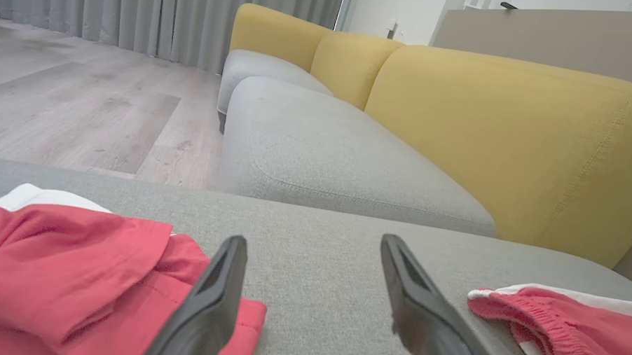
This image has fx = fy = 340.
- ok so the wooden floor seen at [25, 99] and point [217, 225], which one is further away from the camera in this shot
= wooden floor seen at [25, 99]
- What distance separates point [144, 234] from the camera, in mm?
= 219
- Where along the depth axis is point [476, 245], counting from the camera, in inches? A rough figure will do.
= 18
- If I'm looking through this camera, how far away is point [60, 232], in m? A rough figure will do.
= 0.18
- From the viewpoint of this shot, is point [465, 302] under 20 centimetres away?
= No
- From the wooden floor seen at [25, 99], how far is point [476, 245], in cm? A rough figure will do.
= 178
